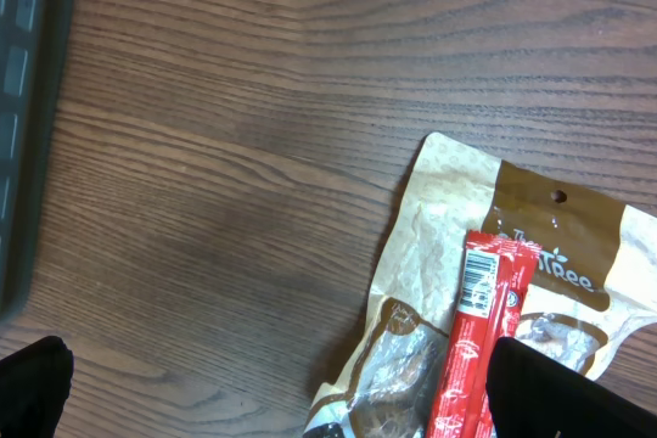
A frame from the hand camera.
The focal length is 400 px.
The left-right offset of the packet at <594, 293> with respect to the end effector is 16.9 cm to the right.
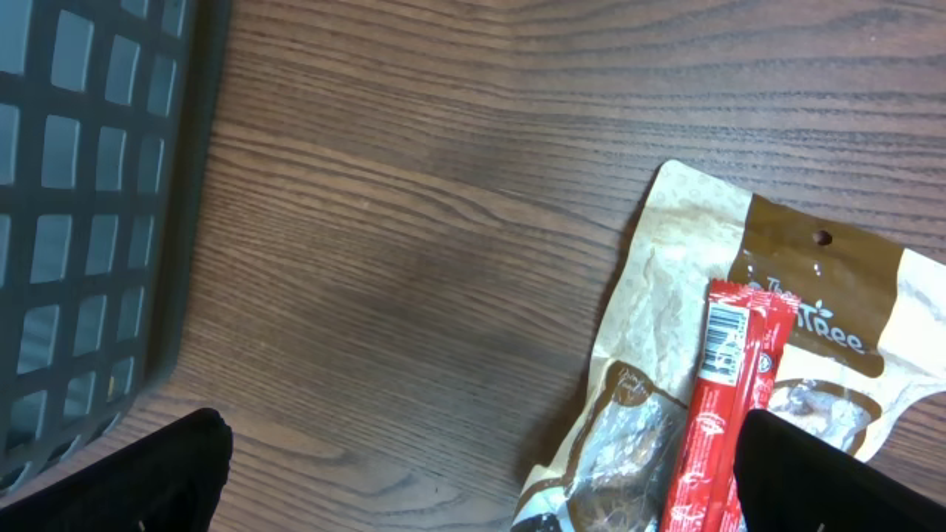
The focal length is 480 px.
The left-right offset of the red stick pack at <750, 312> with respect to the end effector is 11.6 cm to the right.
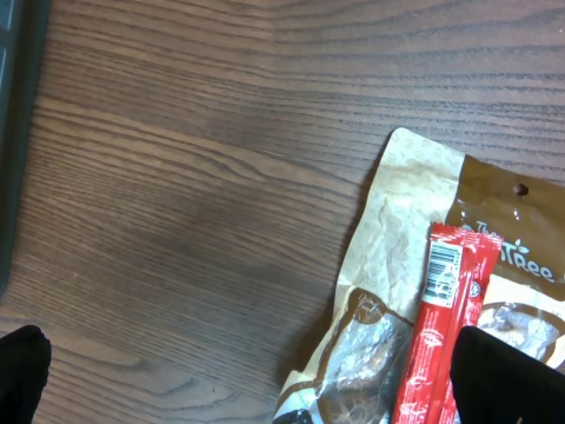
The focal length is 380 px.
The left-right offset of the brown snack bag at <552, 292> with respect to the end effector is 16.8 cm to the right.
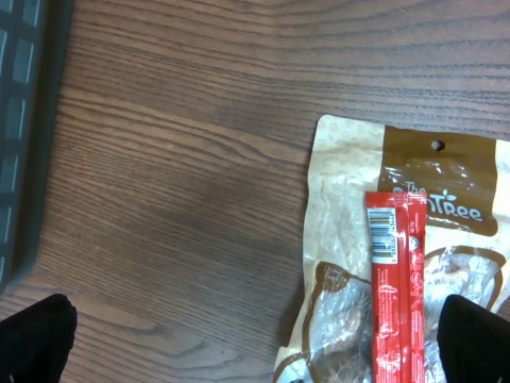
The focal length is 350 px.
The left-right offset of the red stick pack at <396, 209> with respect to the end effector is 8.7 cm to the right.
